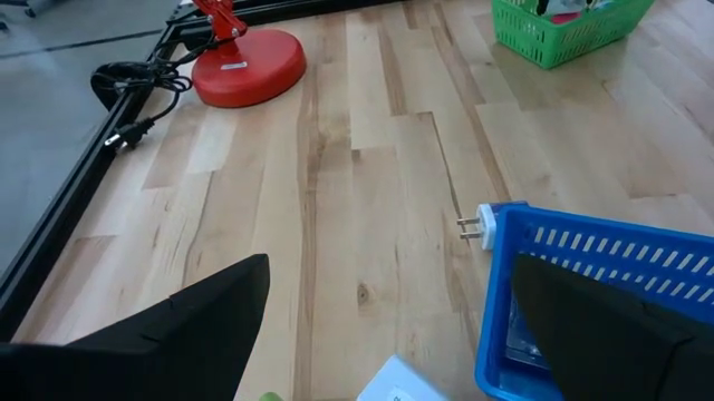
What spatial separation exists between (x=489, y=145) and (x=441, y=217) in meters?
0.097

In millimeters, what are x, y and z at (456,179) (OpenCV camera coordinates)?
(85, -21, 319)

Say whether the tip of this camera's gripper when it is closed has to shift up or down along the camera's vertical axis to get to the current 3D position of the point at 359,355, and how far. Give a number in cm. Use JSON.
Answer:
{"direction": "down", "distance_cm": 8.1}

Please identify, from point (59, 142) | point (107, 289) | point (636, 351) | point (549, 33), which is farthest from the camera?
point (59, 142)

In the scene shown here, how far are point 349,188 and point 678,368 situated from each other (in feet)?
0.924

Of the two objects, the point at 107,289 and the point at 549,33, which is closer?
the point at 107,289

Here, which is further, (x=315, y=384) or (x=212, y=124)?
(x=212, y=124)

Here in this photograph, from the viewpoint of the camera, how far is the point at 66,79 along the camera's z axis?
2.458 metres

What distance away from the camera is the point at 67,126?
6.812ft

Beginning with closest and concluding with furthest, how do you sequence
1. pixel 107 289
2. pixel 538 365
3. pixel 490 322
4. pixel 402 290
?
pixel 490 322 → pixel 538 365 → pixel 402 290 → pixel 107 289

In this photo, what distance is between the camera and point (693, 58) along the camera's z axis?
376 millimetres

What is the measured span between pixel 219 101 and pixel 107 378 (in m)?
0.435

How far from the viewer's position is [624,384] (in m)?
0.068

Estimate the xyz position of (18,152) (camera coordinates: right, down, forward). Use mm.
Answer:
(-1900, -288, 1986)

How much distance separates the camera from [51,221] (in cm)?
33.4

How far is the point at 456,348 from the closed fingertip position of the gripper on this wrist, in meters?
0.151

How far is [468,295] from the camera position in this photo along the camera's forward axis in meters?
0.252

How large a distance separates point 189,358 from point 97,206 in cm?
37.8

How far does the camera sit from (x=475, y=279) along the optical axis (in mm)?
259

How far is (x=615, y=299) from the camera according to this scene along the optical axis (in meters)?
0.074

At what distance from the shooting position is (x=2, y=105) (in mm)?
2345

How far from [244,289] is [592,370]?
0.261ft

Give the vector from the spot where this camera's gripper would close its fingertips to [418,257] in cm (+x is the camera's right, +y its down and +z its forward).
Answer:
(3.5, 2.2, 16.6)

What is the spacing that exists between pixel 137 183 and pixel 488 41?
44.1 cm

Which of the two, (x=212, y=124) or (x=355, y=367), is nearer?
(x=355, y=367)

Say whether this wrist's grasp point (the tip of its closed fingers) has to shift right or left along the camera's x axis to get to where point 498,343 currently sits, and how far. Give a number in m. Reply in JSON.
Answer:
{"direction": "right", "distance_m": 0.067}

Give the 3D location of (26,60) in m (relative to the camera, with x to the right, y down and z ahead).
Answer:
(-2.545, -1.091, 2.726)
